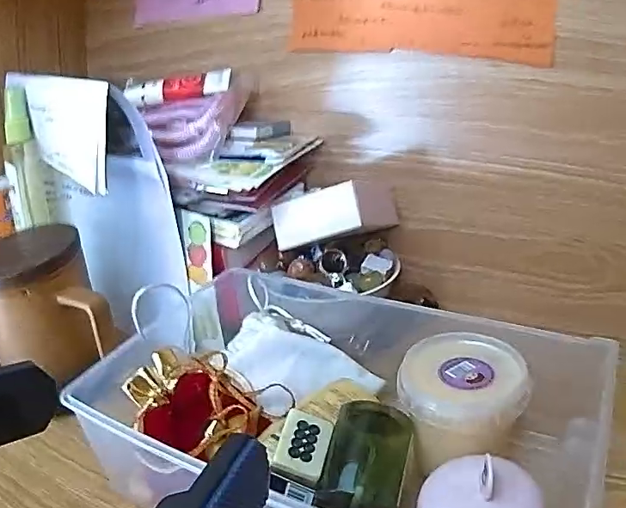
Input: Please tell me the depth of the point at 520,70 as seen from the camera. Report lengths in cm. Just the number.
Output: 34.0
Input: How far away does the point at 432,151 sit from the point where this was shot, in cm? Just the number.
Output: 39.3
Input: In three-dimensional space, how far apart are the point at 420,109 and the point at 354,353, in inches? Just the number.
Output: 7.4
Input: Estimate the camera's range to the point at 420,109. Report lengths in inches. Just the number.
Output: 15.2
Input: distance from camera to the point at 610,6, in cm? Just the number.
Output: 29.2
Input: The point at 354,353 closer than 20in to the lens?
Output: yes
